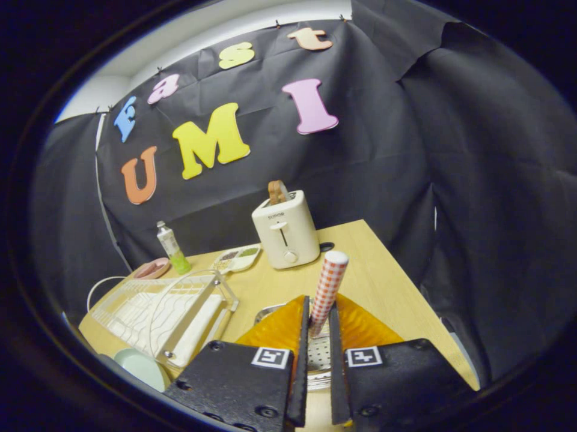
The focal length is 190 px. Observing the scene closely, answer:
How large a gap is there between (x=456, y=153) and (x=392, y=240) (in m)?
0.506

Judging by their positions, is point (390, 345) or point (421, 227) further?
point (421, 227)

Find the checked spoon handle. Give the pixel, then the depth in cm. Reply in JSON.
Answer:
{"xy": [328, 287], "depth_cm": 9.8}

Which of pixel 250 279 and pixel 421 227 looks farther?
pixel 421 227

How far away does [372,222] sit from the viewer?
74.6cm

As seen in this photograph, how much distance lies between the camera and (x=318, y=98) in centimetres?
64.4

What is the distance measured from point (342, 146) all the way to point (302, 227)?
0.465m

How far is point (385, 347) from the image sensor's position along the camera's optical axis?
5.7 cm

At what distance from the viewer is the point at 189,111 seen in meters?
0.699

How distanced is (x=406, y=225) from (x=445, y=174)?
1.032 ft

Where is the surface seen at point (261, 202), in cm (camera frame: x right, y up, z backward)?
(-11.1, 6.2, -77.2)

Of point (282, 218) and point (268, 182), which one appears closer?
point (282, 218)

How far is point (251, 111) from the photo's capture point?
0.689 m

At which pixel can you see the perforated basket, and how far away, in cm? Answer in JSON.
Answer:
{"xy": [320, 354], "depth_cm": 17.0}

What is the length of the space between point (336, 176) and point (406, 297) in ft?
1.935

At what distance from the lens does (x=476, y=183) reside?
1.188ft

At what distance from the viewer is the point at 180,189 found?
0.791m

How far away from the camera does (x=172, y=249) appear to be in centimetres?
57.8

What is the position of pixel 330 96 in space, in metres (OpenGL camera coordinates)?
(0.147, 0.566, -0.636)
